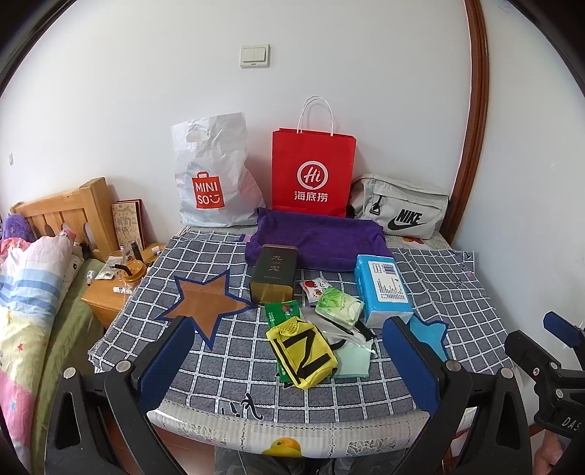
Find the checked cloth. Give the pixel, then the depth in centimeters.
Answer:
(439, 278), 51.6 centimeters

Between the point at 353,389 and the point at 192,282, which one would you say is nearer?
the point at 353,389

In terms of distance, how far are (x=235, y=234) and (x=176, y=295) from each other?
0.833 ft

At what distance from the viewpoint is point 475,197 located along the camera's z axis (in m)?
0.624

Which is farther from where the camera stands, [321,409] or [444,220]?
[444,220]

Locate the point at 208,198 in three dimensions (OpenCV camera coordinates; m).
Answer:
(-0.212, -0.147, 0.555)

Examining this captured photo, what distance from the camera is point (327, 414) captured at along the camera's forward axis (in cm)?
25.8

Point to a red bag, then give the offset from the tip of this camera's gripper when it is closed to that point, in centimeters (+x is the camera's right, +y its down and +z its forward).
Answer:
(313, 172), offset (6.7, -26.2, 46.5)

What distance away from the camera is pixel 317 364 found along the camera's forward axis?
30.1cm

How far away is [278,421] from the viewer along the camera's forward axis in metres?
0.246

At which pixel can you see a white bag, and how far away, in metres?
(212, 175), 0.515 metres

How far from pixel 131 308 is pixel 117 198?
26.51 inches

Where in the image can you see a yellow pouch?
[302, 353]

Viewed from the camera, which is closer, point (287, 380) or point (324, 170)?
point (287, 380)

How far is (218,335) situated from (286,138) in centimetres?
50.0

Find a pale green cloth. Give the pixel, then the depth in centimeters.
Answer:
[353, 362], 31.5 centimeters

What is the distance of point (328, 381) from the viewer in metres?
0.308

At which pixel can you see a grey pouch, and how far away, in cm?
[400,206], 62.3 cm

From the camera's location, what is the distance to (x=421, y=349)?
7.5cm

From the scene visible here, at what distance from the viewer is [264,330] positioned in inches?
14.86

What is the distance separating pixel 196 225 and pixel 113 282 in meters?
0.417

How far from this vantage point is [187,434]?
21.6cm

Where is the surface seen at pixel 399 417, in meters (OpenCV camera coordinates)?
(0.171, 0.253, 0.247)
